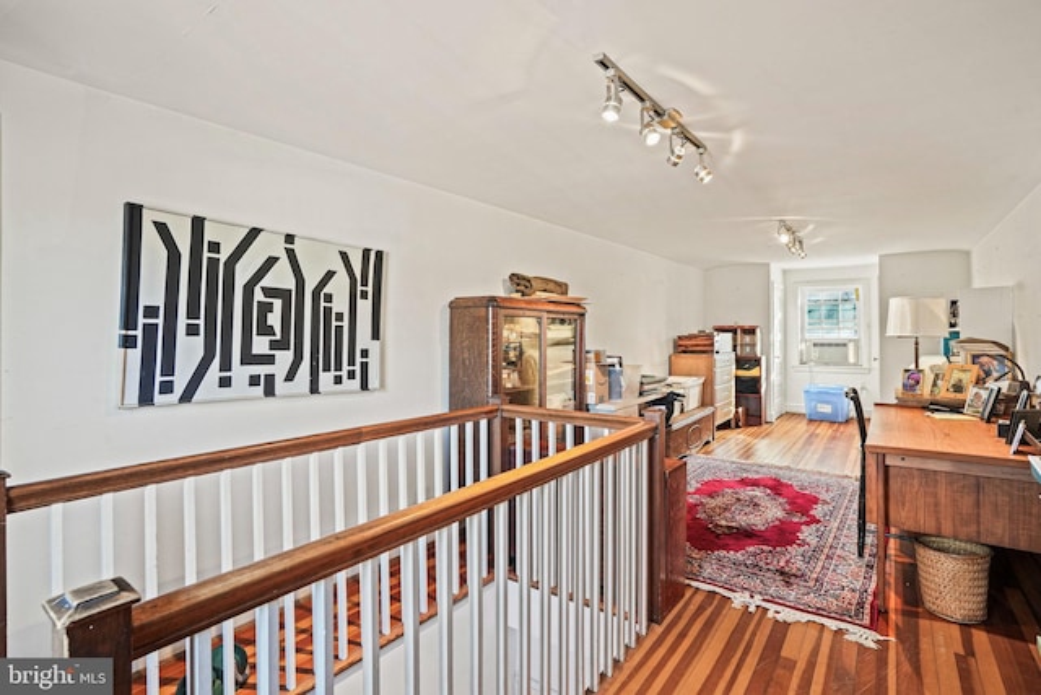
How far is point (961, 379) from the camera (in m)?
3.71
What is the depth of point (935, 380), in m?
3.96
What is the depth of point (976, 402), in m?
3.35
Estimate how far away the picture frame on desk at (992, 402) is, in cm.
308.8
